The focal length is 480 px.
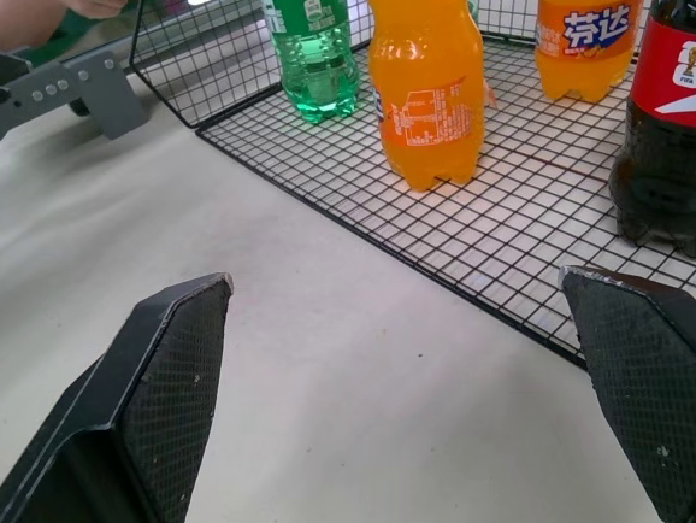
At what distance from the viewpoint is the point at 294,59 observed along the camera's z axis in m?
0.343

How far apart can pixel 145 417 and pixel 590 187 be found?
263mm

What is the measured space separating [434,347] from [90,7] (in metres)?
0.430

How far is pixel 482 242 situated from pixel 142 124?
36.4cm

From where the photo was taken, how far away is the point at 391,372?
0.658 ft

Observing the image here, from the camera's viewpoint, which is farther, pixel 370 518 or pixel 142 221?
pixel 142 221

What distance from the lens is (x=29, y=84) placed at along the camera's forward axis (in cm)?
37.4

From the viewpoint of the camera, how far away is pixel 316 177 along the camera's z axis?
326 mm

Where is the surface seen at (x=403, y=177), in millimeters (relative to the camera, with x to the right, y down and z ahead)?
(36, -54, 303)

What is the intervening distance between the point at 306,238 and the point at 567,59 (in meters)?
0.199

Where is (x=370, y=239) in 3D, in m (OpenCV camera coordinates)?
(0.012, -0.013, 0.263)

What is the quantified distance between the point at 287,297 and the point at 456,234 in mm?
97

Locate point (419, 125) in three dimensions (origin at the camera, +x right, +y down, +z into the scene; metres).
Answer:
(0.037, -0.071, 0.248)

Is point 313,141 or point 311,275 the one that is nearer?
point 311,275

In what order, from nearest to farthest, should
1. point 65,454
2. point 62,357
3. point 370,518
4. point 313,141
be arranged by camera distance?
point 65,454, point 370,518, point 62,357, point 313,141

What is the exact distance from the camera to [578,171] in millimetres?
271

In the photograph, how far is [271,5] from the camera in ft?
1.059

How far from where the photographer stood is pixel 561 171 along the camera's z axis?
0.276 m

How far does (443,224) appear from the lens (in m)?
0.263

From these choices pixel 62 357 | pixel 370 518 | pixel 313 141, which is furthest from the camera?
pixel 313 141

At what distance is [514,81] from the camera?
363 millimetres

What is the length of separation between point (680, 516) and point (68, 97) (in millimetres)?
467
